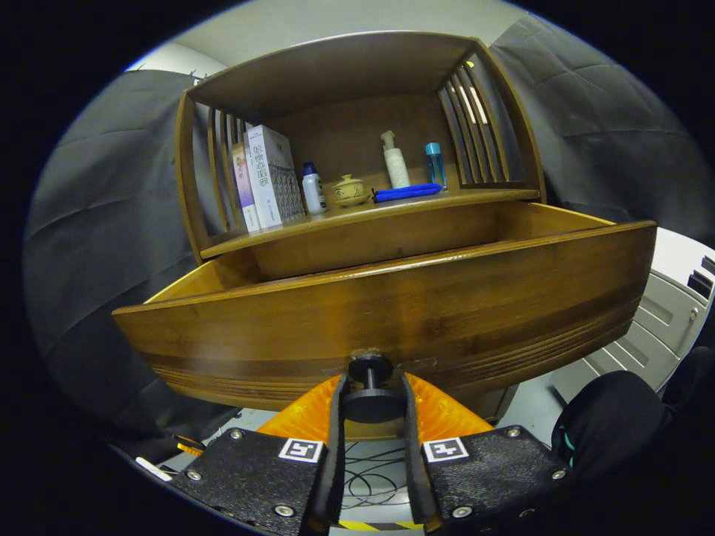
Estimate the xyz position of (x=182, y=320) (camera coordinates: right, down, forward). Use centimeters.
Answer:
(-13.1, 4.2, 14.3)

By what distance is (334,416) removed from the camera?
0.08 metres

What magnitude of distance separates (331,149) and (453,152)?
0.33m

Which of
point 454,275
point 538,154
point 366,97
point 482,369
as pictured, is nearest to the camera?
point 454,275

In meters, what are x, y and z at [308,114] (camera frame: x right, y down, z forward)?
(-0.143, -0.489, 0.536)

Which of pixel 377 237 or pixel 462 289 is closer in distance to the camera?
pixel 462 289

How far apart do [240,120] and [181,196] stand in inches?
13.56

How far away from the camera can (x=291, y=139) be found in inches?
22.23

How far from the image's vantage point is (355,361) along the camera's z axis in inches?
5.36

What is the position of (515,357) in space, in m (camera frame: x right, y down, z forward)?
(0.113, 0.074, 0.137)

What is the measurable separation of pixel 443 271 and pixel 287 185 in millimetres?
478

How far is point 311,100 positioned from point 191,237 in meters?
0.49

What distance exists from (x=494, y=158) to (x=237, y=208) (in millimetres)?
529

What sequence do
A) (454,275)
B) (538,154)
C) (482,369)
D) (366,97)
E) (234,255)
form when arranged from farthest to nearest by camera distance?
1. (366,97)
2. (234,255)
3. (538,154)
4. (482,369)
5. (454,275)

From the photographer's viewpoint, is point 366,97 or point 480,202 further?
point 366,97

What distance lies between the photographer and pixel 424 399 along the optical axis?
0.322 feet

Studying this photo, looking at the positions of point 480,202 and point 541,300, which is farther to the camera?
point 480,202

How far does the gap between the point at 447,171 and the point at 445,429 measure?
25.95 inches

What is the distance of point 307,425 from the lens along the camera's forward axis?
77 millimetres

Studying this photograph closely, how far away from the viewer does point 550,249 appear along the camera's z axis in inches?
4.23

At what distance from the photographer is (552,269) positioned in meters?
0.11

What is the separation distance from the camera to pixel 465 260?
11.6cm

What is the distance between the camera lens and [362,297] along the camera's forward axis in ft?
0.42
